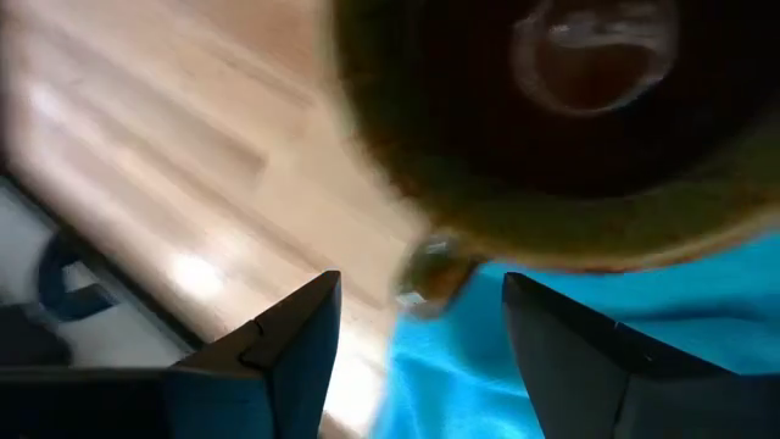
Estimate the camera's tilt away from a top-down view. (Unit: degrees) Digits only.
32
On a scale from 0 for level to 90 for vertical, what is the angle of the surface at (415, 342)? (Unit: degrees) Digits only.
19
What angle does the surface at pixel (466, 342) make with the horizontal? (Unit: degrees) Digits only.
41
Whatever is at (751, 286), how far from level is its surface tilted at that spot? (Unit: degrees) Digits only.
8
